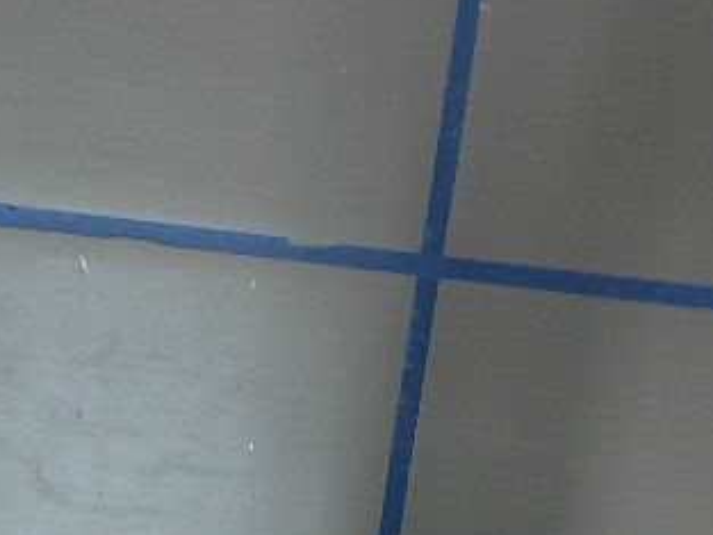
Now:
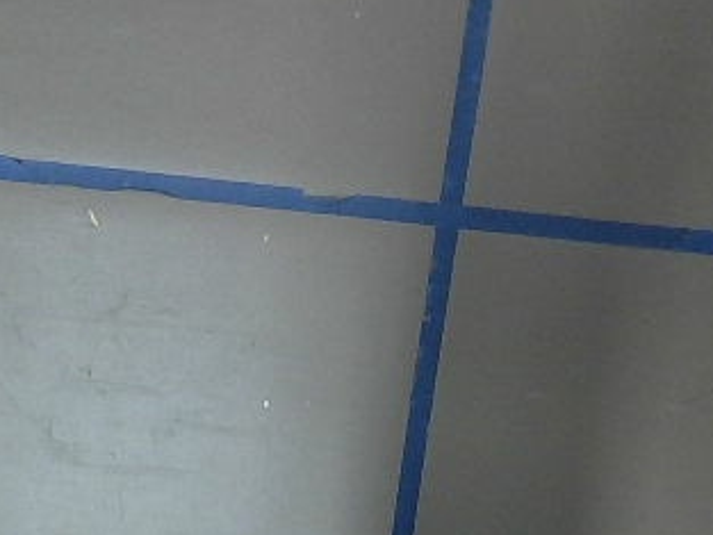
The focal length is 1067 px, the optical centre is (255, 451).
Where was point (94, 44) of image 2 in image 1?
[87, 97]
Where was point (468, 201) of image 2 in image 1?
[448, 252]
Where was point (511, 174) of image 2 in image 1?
[490, 227]
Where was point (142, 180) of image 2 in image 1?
[132, 229]
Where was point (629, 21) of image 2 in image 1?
[604, 83]
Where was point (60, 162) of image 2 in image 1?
[52, 210]
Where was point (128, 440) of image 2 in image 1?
[116, 481]
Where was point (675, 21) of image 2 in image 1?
[647, 84]
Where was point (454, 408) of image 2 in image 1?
[434, 452]
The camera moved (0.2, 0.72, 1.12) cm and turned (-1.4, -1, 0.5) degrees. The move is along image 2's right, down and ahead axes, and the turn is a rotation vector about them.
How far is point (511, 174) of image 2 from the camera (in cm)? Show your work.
Match in image 1: (490, 227)
Lens distortion: small
Without the rotation = (490, 227) rotated by (1.4, 1, -0.5) degrees = (509, 197)
Disparity in y = 197 − 174 = 23 px
Pixels from centre = 197 − 451 = -254 px
Depth = (focal length × move down − pixels from centre × move ahead) / disparity = (1067 × 0.72 − (-254) × 1.12) / 23 = (768.24 − (-284.48)) / 23 = 1052.72 / 23 = 45.8 cm
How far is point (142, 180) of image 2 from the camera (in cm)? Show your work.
Match in image 1: (132, 229)
Lens distortion: small
Without the rotation = (132, 229) rotated by (1.4, 1, -0.5) degrees = (148, 203)
Disparity in y = 203 − 180 = 23 px
Pixels from centre = 203 − 451 = -248 px
Depth = (focal length × move down − pixels from centre × move ahead) / disparity = (1067 × 0.72 − (-248) × 1.12) / 23 = (768.24 − (-277.76)) / 23 = 1046 / 23 = 45.5 cm
